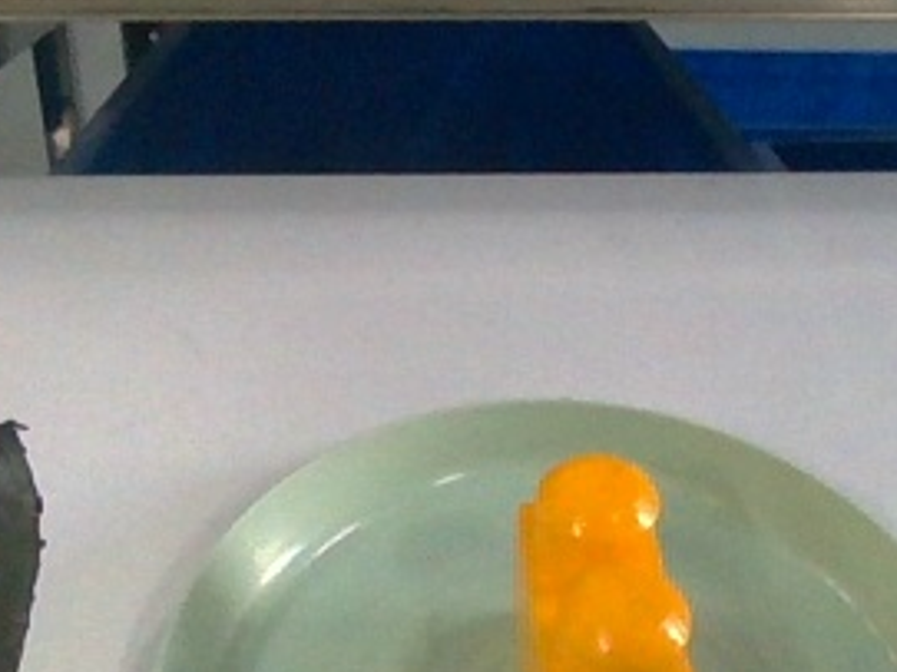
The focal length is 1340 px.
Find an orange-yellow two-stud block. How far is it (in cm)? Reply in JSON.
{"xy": [617, 653], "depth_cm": 25.7}
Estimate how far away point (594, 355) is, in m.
0.42
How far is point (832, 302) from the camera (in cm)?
45.3
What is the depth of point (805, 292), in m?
0.46
